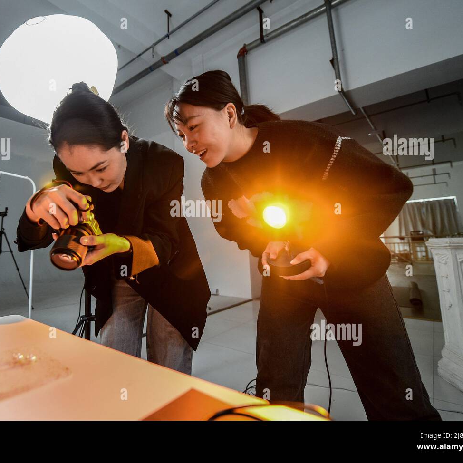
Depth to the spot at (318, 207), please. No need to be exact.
97 centimetres
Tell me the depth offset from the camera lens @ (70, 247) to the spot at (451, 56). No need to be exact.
134 centimetres
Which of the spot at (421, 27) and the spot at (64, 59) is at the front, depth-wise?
the spot at (64, 59)
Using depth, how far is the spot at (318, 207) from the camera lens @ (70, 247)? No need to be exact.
69 centimetres
